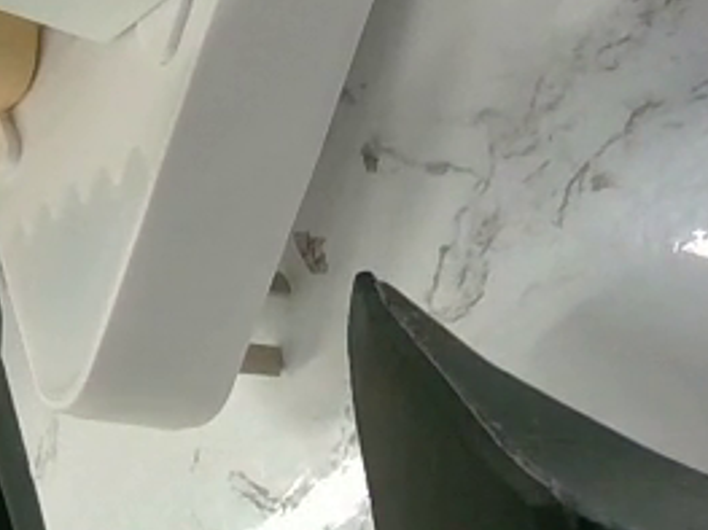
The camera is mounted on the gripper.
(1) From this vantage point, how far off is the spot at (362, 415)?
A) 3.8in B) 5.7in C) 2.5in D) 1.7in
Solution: B)
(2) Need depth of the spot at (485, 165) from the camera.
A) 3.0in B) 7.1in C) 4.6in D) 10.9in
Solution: B)
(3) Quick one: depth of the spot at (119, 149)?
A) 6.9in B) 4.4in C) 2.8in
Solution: A)
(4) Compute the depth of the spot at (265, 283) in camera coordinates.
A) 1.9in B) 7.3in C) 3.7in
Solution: B)
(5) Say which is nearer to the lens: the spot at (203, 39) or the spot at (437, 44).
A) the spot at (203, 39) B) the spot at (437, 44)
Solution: A)
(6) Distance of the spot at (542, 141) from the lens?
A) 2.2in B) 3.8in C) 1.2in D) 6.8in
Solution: D)
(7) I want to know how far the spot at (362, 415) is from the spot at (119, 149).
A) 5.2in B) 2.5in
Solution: B)
